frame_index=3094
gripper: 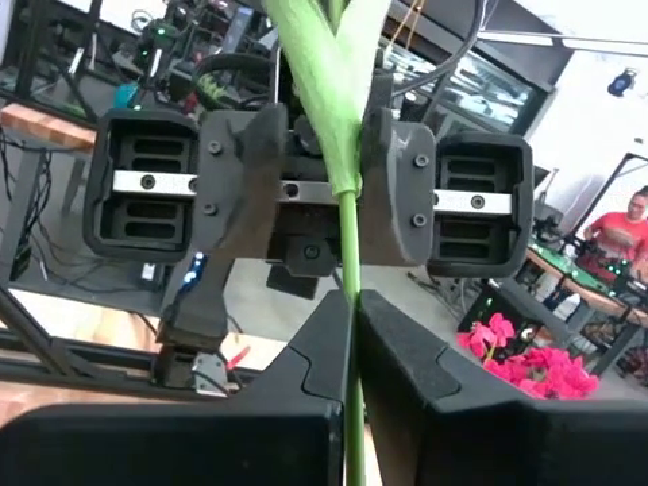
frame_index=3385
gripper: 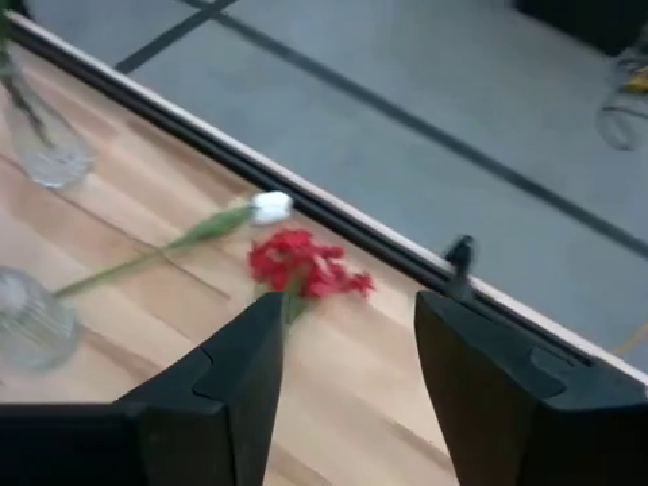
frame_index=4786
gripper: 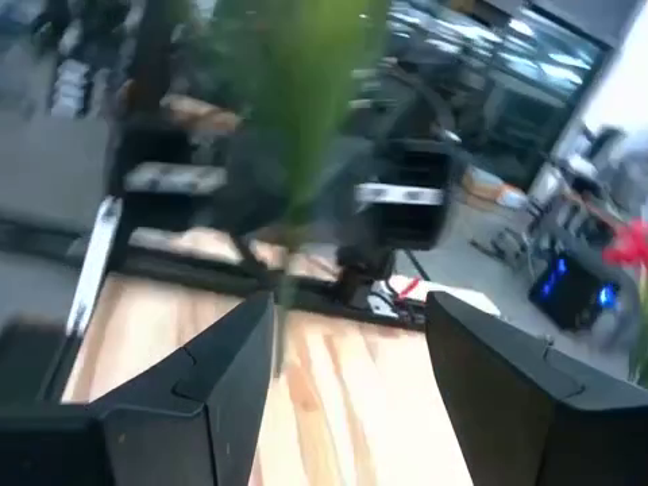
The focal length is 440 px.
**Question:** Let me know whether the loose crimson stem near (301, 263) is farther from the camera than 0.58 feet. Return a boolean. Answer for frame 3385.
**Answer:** true

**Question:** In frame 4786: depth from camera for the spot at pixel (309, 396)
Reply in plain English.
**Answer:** The camera is 1.7 feet from the spot at pixel (309, 396).

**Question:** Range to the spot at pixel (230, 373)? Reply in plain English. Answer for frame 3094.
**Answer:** Around 2.3 feet.

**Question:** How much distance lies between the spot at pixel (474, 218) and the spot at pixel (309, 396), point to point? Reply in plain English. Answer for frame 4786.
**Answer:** The distance is about 16.3 feet.

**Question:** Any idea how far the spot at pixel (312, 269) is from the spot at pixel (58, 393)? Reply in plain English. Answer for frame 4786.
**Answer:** I'd say 1.4 feet.

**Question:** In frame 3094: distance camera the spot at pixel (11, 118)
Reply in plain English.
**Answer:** 4.3 feet from the camera.

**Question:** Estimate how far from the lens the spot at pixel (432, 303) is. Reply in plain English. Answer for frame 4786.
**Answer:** The depth is 0.3 feet.

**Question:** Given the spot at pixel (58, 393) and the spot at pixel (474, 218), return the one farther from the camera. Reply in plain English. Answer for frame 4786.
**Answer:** Probably the spot at pixel (474, 218).

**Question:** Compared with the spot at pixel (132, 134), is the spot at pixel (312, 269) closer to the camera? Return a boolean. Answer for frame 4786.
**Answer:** false

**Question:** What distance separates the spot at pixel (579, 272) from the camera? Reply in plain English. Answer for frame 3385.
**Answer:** About 5.0 feet from the camera.

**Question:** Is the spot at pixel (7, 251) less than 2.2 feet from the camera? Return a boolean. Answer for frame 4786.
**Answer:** true

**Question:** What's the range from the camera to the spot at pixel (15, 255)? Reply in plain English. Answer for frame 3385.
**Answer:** Somewhere near 1.4 feet.

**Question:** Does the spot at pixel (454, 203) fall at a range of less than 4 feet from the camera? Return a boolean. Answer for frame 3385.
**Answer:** false

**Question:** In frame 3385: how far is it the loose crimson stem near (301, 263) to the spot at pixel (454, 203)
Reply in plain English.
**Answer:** Just about 4.2 feet.

